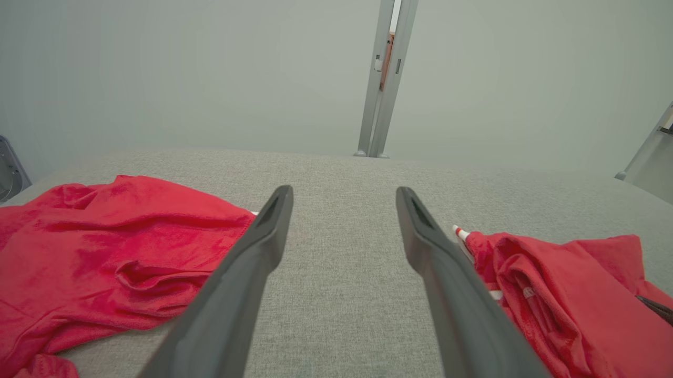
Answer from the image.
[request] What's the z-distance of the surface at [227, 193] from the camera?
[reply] 0.306 metres
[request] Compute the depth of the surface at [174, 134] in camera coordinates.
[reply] 0.703 metres
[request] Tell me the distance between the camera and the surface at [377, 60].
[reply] 0.643 metres
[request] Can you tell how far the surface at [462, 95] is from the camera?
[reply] 0.698 metres
